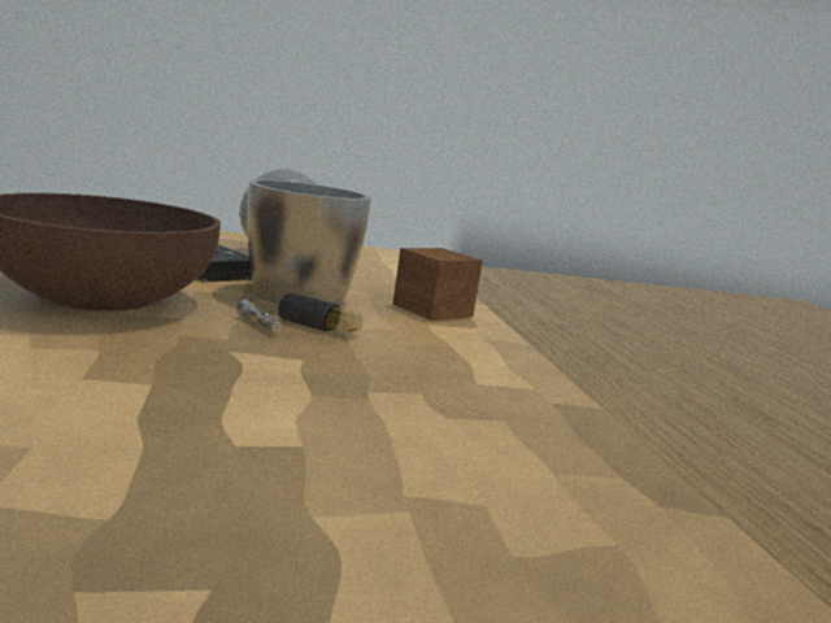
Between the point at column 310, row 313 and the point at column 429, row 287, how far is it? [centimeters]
Approximately 9 centimeters
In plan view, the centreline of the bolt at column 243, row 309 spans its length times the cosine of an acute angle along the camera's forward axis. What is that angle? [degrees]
Approximately 42 degrees
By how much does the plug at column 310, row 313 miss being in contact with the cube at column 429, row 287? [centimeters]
Approximately 6 centimeters
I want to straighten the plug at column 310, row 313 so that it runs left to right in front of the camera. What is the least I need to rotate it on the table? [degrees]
Approximately 25 degrees
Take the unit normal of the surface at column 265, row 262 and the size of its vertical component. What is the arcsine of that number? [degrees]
Approximately 10 degrees
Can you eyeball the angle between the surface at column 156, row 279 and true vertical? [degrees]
Approximately 31 degrees
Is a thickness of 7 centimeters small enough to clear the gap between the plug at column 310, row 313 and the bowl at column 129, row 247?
No
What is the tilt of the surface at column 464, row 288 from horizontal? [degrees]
Approximately 90 degrees
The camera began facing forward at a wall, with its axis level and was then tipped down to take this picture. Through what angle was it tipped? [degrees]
Approximately 14 degrees
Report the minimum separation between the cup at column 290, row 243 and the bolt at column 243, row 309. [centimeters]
Approximately 3 centimeters
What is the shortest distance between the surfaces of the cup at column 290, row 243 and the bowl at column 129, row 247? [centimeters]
Approximately 2 centimeters
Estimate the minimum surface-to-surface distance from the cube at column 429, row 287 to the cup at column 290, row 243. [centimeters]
Approximately 2 centimeters
